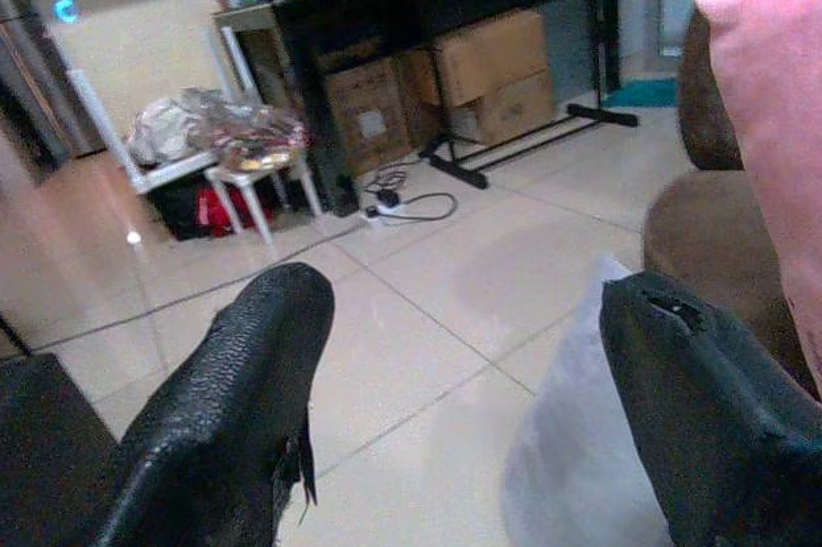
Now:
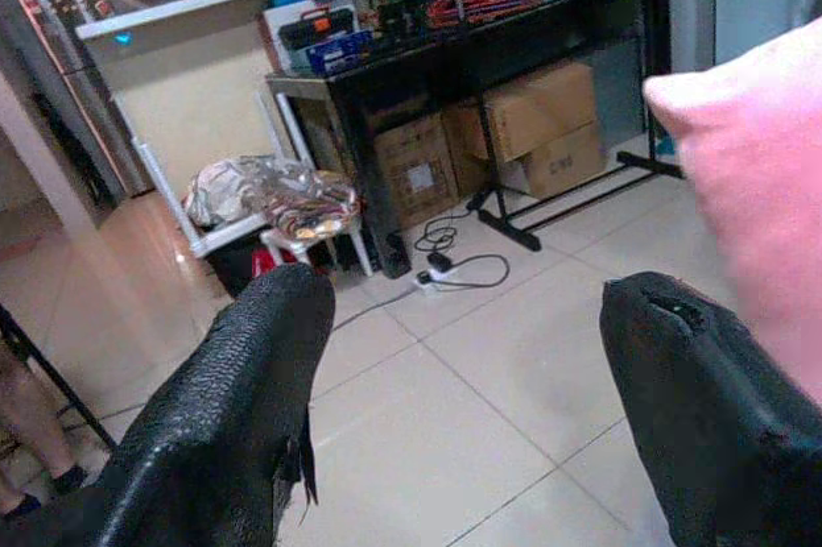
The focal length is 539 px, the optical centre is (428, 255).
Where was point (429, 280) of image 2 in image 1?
[377, 214]
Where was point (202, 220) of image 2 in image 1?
[146, 158]
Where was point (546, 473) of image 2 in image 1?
[481, 370]
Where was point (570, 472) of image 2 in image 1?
[503, 368]
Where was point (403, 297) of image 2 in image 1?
[351, 231]
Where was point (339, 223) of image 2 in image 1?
[286, 156]
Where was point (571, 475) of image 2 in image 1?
[505, 370]
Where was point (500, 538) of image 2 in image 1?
[434, 427]
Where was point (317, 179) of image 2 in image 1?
[263, 110]
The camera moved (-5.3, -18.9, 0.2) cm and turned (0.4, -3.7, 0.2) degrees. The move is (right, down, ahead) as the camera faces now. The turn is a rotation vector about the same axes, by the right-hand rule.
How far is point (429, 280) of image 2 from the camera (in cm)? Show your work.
Match in image 1: (377, 214)
Lens distortion: small
Without the rotation = (377, 214) rotated by (-0.4, 3.7, -0.2) degrees = (412, 218)
Shift in y = 218 - 280 = -62 px
Pixels from centre = 218 - 255 = -37 px
Depth = (focal length · move down - pixels from centre · move ahead) / shift = (539 · (-18.9) - (-37) · 0.2) / (-62) = (-10187.1 - (-7.4)) / (-62) = -10179.7 / (-62) = 164.2 cm
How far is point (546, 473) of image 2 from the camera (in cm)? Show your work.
Match in image 1: (481, 370)
Lens distortion: small
Without the rotation = (481, 370) rotated by (-0.4, 3.7, -0.2) degrees = (517, 375)
Shift in y = 375 - 473 = -98 px
Pixels from centre = 375 - 255 = 120 px
Depth = (focal length · move down - pixels from centre · move ahead) / shift = (539 · (-18.9) - 120 · 0.2) / (-98) = (-10187.1 - 24) / (-98) = -10211.1 / (-98) = 104.2 cm
